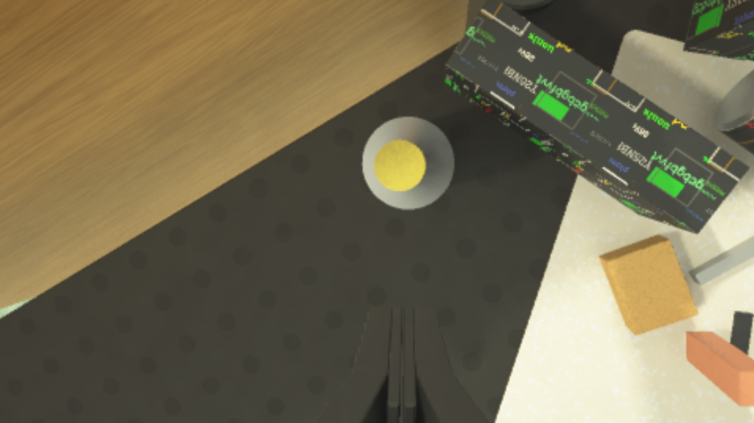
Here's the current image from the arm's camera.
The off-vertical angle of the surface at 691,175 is 90°.
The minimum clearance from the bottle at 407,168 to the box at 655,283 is 16.0 centimeters.
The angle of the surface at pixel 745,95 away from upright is 0°.
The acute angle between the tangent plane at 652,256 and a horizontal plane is 1°.
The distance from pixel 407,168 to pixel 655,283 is 27.9 centimeters.
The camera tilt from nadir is 12°.
